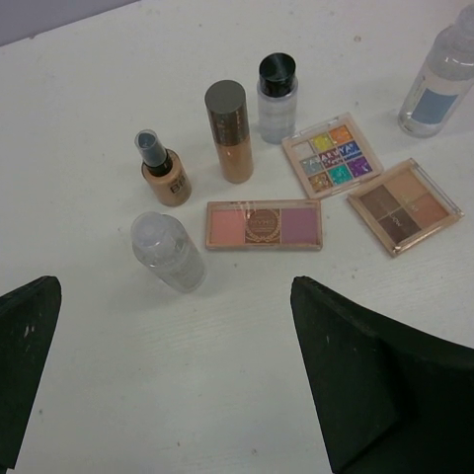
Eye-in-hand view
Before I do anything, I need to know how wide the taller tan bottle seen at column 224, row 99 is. Close to 1.1 in.
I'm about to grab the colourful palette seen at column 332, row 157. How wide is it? Maybe 2.8 in.
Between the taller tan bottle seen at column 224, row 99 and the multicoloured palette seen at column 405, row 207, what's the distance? ~7.4 in
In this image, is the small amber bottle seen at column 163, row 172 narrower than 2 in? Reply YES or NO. YES
